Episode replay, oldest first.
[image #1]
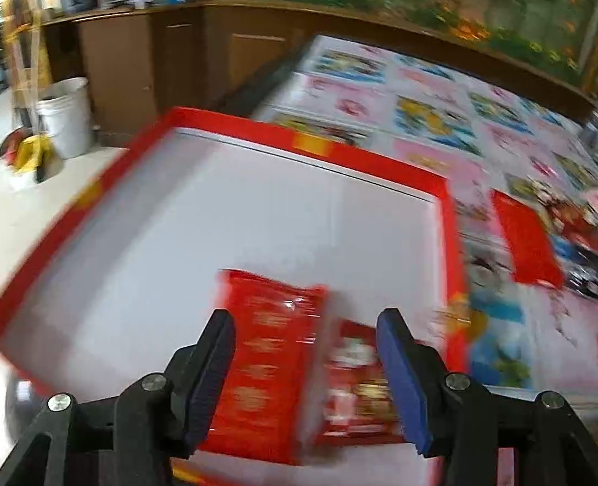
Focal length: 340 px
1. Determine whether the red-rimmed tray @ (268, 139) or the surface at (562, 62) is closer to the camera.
The nearer one is the red-rimmed tray @ (268, 139).
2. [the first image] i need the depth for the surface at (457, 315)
It's roughly 18 centimetres from the lens.
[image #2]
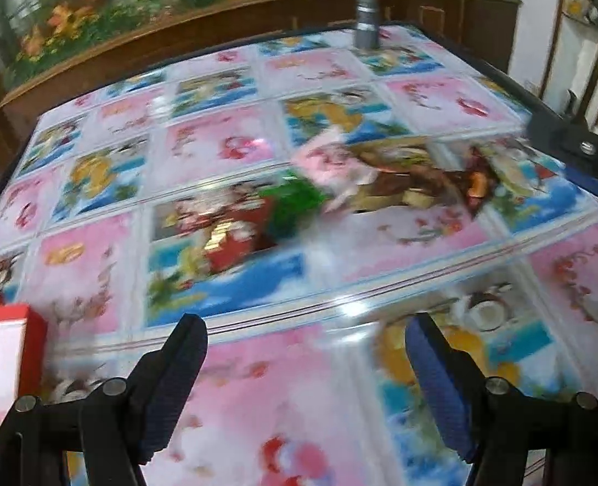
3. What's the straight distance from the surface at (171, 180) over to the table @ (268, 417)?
Somewhere around 25 centimetres.
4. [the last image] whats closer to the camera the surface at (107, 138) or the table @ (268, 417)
The table @ (268, 417), I think.
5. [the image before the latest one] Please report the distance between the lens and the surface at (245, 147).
30 centimetres.
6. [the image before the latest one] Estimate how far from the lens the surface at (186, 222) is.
Depth: 23 centimetres.
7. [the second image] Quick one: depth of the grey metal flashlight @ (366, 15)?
Somewhere near 46 centimetres.
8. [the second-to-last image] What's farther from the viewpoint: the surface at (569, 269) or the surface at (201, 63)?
Farther: the surface at (201, 63)
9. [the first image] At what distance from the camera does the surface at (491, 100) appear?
Somewhere near 55 centimetres.
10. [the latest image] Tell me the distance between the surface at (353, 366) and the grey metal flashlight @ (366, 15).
Around 52 centimetres, point to point.
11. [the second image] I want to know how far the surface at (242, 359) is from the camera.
It's about 20 centimetres away.
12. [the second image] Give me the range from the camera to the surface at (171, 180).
Depth: 32 centimetres.
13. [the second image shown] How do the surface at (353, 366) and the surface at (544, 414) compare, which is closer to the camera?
Should be the surface at (544, 414).
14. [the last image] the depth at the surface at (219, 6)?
Somewhere near 102 centimetres.
